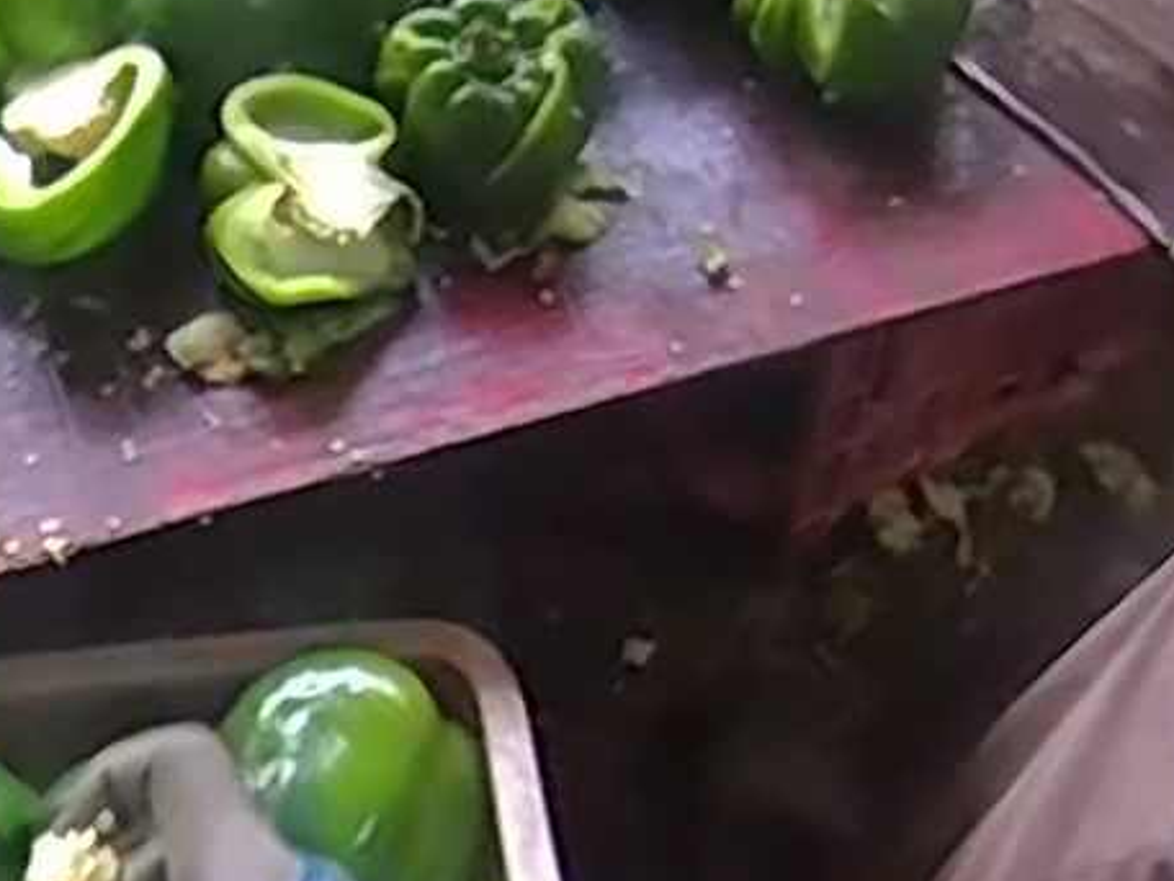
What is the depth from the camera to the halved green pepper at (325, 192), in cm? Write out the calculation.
Opposite edges: (301, 74), (301, 310)
True span parallel to the image plane ≈ 8.9 cm
Span in the image = 310 − 74 = 236 px
Focal length ≈ 1900 px
Distance from the camera = focal length × true span ÷ span in the image = 1900 × 8.9 ÷ 236 = 71.7 cm
